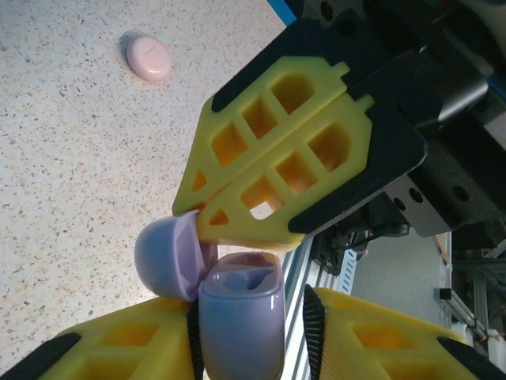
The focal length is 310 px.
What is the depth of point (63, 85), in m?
0.286
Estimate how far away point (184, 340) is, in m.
0.066
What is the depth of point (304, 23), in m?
0.088
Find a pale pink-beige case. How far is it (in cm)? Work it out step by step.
Position in the image: (148, 58)
Endpoints: (130, 67), (166, 49)
Size in the image = √((166 - 130)² + (67 - 49)²) = 40 px
True size ≈ 4.6 cm
Depth = focal length × true size / size in the image = 310 × 4.6 / 40 = 35.6 cm
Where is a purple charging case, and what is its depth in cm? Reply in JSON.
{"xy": [241, 317], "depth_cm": 7.1}
